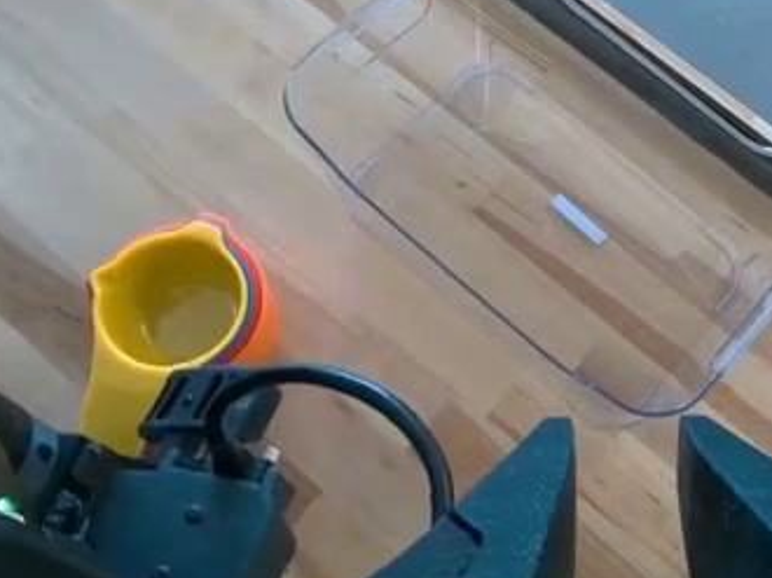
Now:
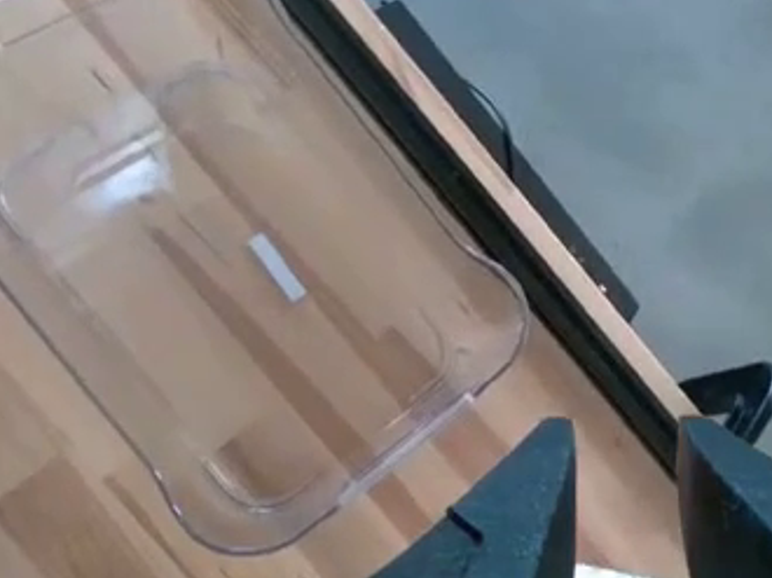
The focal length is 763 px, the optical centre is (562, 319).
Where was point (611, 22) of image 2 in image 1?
[728, 10]
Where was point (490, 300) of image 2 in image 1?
[761, 213]
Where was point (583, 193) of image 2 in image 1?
hidden
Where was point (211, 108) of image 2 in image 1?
[493, 103]
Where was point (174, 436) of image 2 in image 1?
[532, 371]
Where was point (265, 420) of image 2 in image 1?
[600, 347]
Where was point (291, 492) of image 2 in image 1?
[637, 404]
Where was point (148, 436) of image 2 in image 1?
[512, 374]
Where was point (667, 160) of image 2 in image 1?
out of view
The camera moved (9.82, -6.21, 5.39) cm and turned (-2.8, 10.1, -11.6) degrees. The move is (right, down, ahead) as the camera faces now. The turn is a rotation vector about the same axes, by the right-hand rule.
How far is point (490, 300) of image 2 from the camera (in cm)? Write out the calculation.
Match in image 1: (761, 213)
Lens distortion: small
With the camera's turn undone = (761, 213) rotated by (2.8, -10.1, 11.6) degrees = (644, 207)
Parallax in x = 644 - 490 = 154 px
Pixels from centre = 644 - 562 = 82 px
Depth = (focal length × move right - pixels from centre × move ahead) / parallax = (763 × 9.82 - 82 × 5.39) / 154 = (7492.66 - 441.98) / 154 = 7050.68 / 154 = 45.8 cm
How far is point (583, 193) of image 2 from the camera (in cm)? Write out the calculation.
Match in image 1: hidden, so can't triangulate
Depth ≈ 142.8 cm
